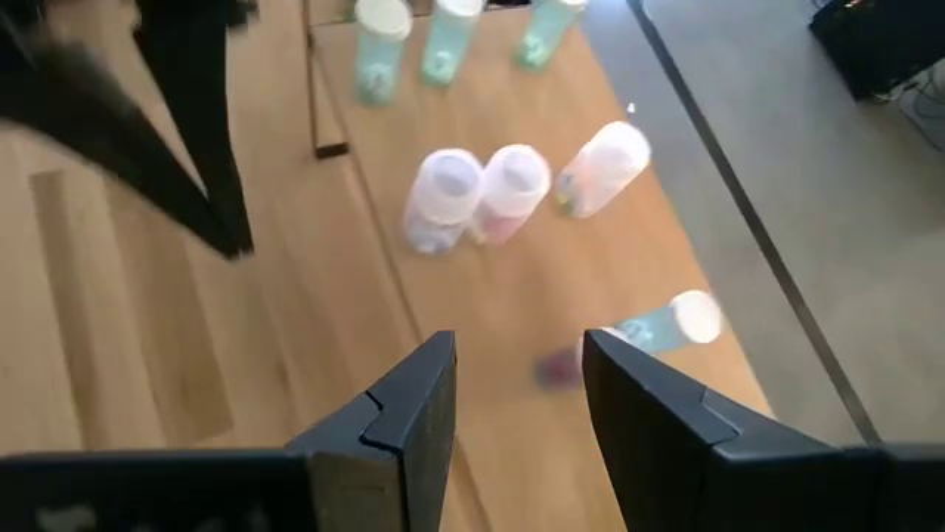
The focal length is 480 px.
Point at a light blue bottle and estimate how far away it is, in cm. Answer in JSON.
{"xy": [454, 39], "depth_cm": 27.0}
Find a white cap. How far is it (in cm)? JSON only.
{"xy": [517, 169], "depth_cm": 23.1}
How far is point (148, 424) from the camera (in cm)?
32.8
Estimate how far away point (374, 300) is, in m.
0.402
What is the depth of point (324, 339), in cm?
38.0
